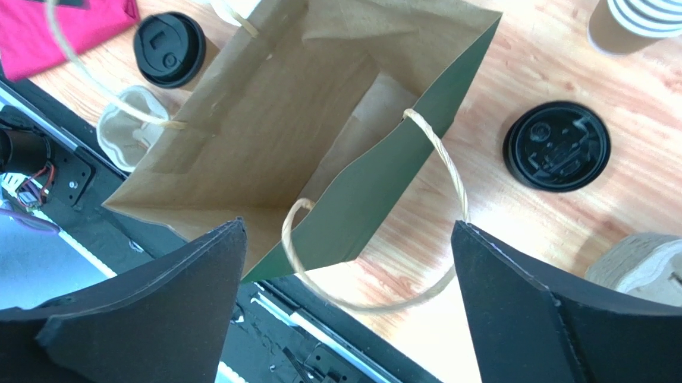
To center on the paper bag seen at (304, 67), the arm must translate left.
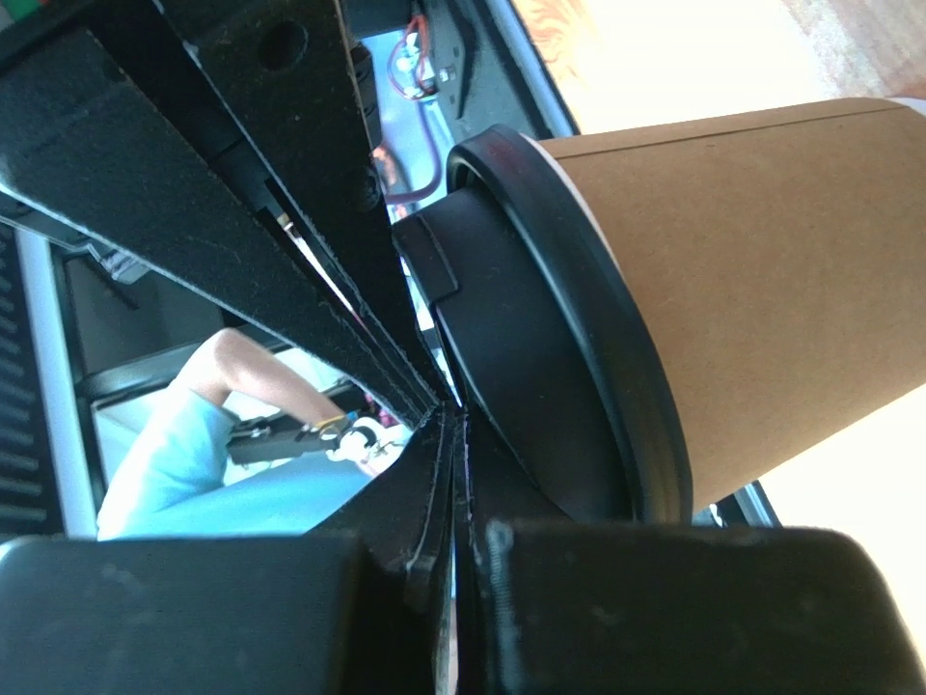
To center on the brown paper cup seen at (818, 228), the arm must translate right.
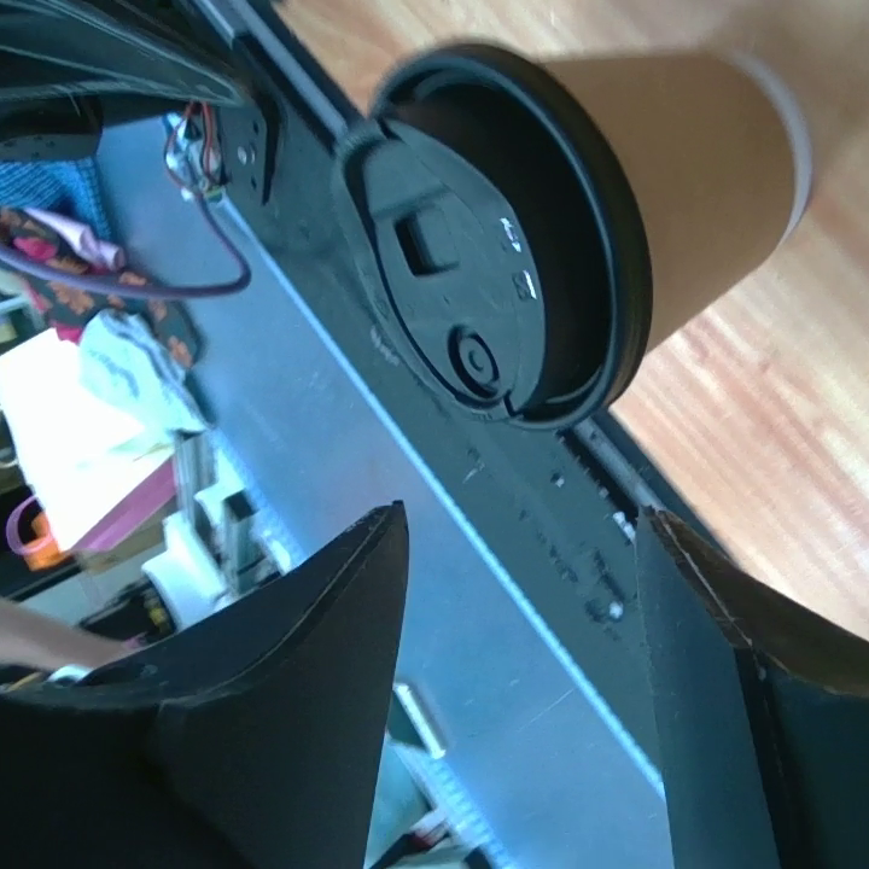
To center on the brown cup seen at (694, 112), the arm must translate right.
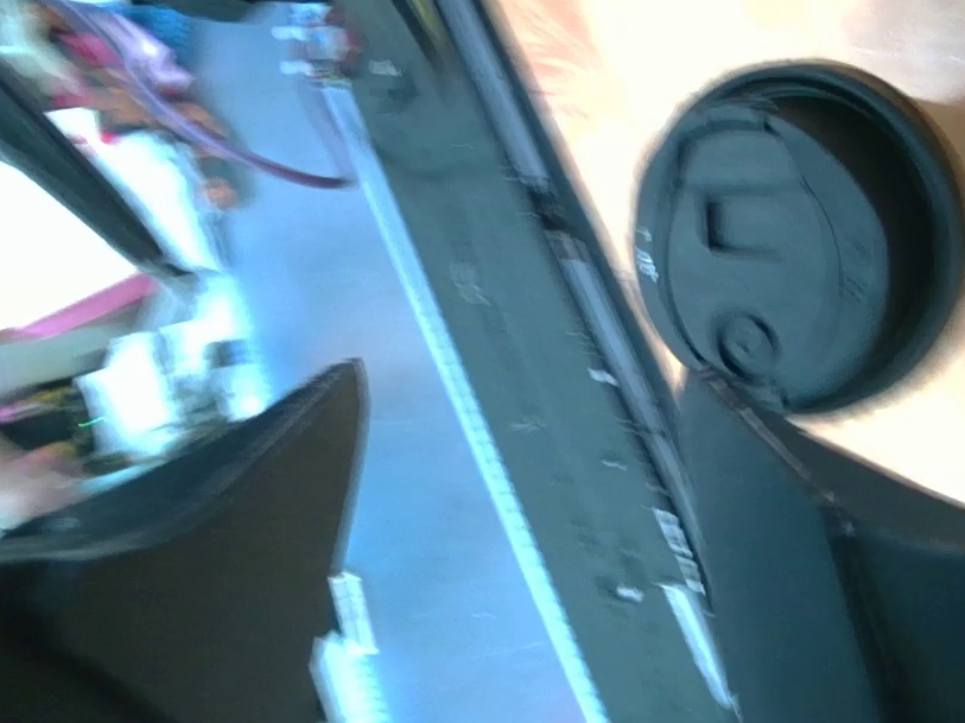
To center on the lid seen at (799, 240), the arm must translate right.
